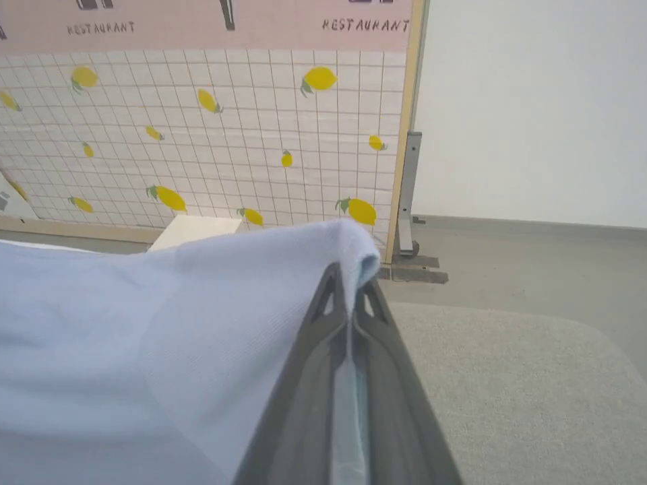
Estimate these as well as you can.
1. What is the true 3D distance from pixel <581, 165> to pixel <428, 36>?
~53.7cm
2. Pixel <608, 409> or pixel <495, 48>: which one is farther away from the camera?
Pixel <495, 48> is further.
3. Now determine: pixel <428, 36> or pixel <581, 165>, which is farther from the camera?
The more distant is pixel <581, 165>.
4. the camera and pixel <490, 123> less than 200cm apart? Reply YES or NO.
YES
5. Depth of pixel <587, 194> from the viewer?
Around 89.6cm.
